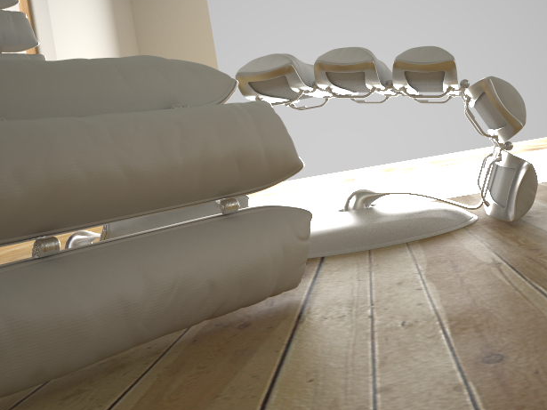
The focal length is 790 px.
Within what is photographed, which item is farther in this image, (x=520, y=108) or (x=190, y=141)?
(x=520, y=108)

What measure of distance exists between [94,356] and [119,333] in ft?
0.11

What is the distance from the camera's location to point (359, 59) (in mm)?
1551

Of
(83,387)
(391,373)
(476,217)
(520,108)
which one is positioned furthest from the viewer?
(476,217)

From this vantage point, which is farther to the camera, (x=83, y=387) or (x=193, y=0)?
(x=193, y=0)

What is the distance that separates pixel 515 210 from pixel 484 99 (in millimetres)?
227

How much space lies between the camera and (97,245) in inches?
37.5

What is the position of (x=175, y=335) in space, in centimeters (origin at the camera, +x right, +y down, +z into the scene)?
(-13, 17, 108)

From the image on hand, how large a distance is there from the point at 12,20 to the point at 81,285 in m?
1.84

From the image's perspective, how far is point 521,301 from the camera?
2.95 feet

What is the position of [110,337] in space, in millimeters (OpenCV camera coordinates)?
(-178, 145, 906)

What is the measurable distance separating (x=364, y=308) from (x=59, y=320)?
0.38m

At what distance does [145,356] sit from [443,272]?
1.49 ft

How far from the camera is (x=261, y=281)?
42.4 inches

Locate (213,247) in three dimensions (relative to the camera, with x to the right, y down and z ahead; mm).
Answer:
(-75, 54, 1030)

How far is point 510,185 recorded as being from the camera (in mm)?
1517

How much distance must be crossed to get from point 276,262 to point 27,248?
2.94 m

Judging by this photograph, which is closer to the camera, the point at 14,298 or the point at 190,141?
the point at 14,298

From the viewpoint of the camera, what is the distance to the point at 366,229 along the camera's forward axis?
5.37 feet

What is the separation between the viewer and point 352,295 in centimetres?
113

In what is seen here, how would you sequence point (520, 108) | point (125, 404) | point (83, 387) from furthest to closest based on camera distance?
1. point (520, 108)
2. point (83, 387)
3. point (125, 404)

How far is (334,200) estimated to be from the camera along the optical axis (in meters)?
3.34

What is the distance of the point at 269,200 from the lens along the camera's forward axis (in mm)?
4344
